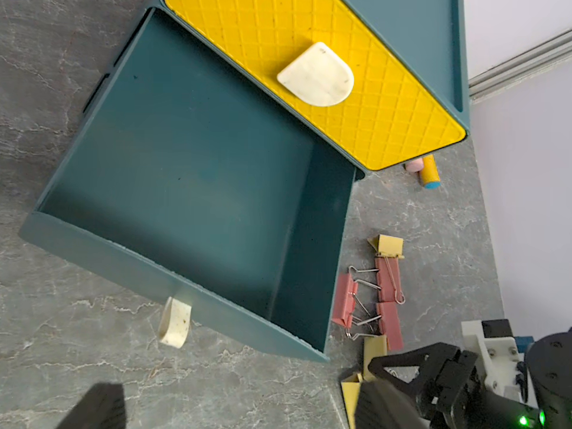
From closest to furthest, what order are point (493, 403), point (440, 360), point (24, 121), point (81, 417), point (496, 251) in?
point (81, 417) → point (24, 121) → point (493, 403) → point (440, 360) → point (496, 251)

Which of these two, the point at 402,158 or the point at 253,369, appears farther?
the point at 253,369

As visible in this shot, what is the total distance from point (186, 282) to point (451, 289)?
54.3 cm

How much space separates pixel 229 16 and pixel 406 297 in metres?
0.451

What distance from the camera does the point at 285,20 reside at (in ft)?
0.648

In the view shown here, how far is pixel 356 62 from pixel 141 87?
0.483 feet

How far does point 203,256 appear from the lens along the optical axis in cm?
27.9

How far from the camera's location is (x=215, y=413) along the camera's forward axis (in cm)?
34.1

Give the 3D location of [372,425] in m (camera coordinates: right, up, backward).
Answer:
(0.016, -0.039, -0.087)

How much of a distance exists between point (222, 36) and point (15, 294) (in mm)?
212

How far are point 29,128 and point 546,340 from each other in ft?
1.267

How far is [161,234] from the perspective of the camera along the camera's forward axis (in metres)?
0.261

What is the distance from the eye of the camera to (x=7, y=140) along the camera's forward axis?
0.266 meters

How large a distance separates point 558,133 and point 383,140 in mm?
695

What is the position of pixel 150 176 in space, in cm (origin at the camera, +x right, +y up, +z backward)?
(-9.3, 2.5, -26.0)

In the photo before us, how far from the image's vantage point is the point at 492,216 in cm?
83.7

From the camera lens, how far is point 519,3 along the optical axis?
73.4cm

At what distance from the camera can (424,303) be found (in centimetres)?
58.9

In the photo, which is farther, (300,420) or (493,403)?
(300,420)

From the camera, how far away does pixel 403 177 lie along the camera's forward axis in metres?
0.631

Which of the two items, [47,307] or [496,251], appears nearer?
[47,307]

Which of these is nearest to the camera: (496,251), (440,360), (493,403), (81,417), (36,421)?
(81,417)

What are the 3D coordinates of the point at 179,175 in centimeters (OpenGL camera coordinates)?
(-7.7, 2.6, -27.3)
